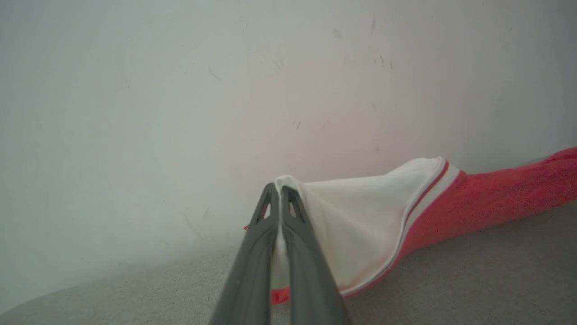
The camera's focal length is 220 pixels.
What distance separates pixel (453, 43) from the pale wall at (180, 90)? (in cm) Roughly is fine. 46 centimeters
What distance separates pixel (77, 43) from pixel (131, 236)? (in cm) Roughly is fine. 31 centimeters
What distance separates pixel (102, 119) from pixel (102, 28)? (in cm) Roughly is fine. 12 centimeters
